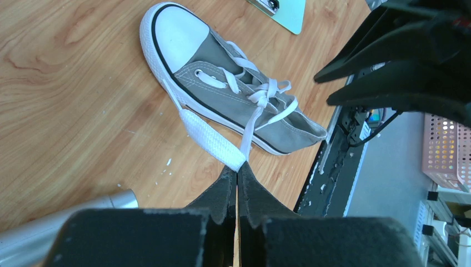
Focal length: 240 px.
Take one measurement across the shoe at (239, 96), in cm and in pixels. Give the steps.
Physical span ~ 24.4 cm
Endpoints: (142, 19), (303, 147)
Span in the image = sqrt((303 - 142)**2 + (147 - 19)**2) = 206 px
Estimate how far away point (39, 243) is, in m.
0.18
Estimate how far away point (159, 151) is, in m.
0.27
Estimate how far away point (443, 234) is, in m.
0.74
